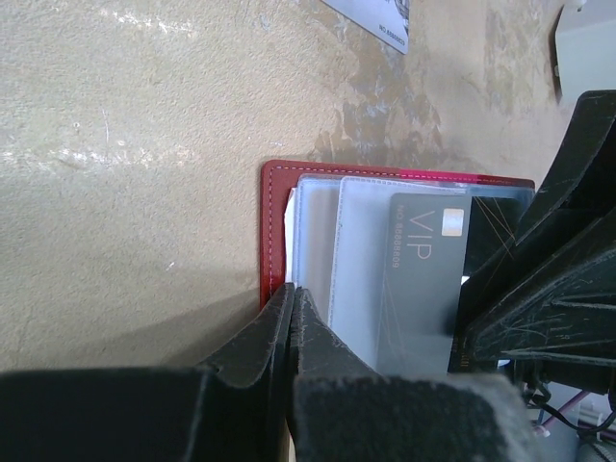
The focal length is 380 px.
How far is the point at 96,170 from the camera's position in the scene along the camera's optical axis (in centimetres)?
10.2

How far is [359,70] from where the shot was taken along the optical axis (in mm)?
183

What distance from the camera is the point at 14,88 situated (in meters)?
0.09

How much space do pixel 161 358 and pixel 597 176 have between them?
0.582ft

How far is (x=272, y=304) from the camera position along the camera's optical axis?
4.77 inches

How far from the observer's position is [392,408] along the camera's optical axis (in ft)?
0.10

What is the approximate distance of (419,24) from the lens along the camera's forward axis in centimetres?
22.1

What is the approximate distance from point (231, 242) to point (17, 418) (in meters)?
0.11

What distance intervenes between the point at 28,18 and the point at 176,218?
6.1 centimetres

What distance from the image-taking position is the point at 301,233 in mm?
146

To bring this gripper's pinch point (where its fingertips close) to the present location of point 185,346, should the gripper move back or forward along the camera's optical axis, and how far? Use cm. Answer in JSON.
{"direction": "back", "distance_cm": 2.4}

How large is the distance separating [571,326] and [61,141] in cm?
18.2

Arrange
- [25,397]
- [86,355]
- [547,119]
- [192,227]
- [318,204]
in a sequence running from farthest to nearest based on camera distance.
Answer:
[547,119], [318,204], [192,227], [86,355], [25,397]

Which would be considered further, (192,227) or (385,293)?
(385,293)

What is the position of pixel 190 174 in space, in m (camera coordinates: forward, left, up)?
(0.122, 0.041, 0.019)

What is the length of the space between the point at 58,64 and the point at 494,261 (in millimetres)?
162

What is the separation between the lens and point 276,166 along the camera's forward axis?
14.3 centimetres

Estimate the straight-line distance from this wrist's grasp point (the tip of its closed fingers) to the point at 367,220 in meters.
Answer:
0.04

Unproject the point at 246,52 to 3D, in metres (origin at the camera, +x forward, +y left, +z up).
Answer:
(0.136, 0.024, 0.066)

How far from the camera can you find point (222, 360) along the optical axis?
7.8 centimetres

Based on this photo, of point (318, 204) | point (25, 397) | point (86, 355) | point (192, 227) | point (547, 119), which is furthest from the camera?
point (547, 119)

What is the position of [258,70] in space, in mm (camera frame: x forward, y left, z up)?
(140, 21, 61)

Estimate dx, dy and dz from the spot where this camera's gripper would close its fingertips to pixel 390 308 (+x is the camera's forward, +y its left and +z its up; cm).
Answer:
(0.3, -3.9, -0.5)

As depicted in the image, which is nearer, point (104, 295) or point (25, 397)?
point (25, 397)

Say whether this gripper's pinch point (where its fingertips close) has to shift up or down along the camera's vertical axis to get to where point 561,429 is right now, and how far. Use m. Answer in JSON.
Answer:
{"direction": "down", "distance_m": 0.266}

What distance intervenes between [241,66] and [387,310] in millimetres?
108

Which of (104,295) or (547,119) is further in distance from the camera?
(547,119)
